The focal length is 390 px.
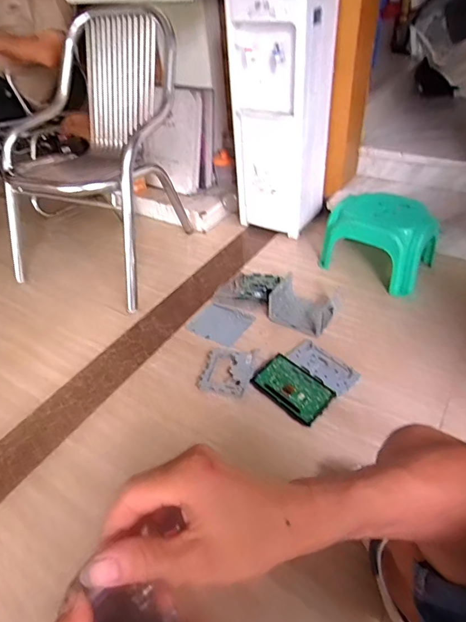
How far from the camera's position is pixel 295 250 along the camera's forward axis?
145.8 centimetres

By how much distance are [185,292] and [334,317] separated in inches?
20.07

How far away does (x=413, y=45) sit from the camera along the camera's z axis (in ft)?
5.578

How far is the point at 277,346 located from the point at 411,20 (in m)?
1.605

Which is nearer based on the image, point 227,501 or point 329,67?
point 227,501

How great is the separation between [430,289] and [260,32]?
916mm

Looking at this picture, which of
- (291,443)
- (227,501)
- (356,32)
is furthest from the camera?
(356,32)

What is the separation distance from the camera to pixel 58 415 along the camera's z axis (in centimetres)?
102.8

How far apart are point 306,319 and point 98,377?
0.632 meters

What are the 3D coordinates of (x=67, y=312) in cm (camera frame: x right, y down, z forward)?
(-56.2, 0.7, 134.9)

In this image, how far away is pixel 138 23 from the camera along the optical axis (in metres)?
1.229

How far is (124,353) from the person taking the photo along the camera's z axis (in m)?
1.167

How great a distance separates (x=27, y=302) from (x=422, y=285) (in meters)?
1.348

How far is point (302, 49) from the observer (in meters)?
1.096

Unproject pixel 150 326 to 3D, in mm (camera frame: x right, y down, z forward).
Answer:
(-260, 49, 1247)

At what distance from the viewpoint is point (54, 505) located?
86.2 centimetres

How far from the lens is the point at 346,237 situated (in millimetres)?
1286

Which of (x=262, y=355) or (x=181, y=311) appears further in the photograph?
(x=181, y=311)

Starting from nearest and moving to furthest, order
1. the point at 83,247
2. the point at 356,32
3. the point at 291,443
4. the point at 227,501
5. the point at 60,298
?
the point at 227,501 → the point at 291,443 → the point at 356,32 → the point at 60,298 → the point at 83,247

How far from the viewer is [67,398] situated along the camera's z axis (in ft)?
3.499

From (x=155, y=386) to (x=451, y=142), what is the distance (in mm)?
1333

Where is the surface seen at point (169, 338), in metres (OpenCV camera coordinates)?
(-0.195, 0.086, 1.212)
